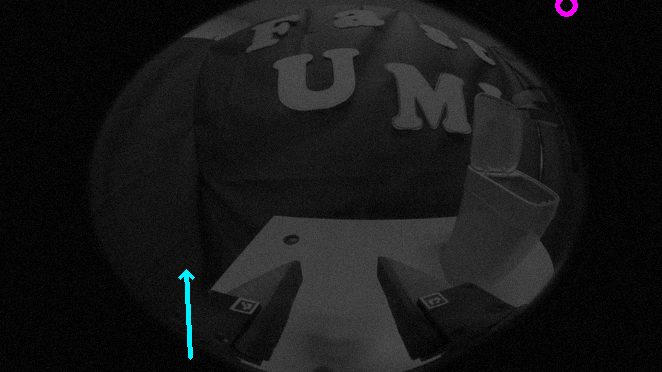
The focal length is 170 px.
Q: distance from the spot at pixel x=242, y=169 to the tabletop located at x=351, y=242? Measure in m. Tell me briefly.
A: About 0.577 m apart.
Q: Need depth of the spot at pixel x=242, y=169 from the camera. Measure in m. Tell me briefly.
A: 0.666 m.
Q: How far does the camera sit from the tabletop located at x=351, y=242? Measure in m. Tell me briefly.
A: That's 0.522 m.
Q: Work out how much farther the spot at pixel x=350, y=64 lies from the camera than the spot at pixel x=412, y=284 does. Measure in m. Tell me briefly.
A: I'd say 0.358 m.
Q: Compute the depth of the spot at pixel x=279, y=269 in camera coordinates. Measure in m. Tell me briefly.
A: Its depth is about 0.115 m.
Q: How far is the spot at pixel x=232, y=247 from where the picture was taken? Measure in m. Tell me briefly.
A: 0.890 m from the camera.
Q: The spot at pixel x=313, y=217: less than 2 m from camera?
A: yes
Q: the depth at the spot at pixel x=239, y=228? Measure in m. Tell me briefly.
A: Roughly 0.819 m from the viewpoint.
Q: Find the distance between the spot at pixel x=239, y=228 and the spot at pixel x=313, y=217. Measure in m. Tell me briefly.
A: approx 0.477 m
